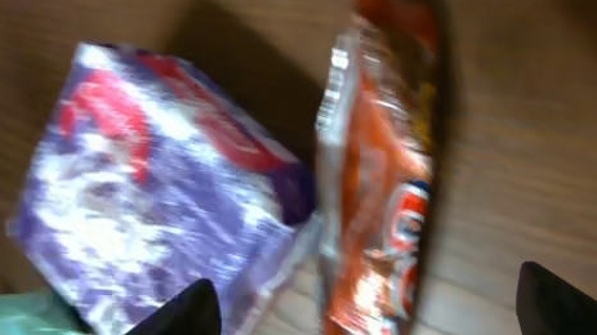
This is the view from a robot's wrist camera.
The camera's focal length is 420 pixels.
Query: distance from the snack packet located at (379, 220) to the purple packet located at (154, 202)?
Result: ~93 mm
Query: Tell me if the purple packet located at (154, 202) would slide into a 90 mm opening without touching the sides.
Result: no
Query: For this image, determine the depth of the snack packet located at (379, 220).
Result: ~164 mm
Query: Say the depth of the purple packet located at (154, 202).
Result: ~171 mm
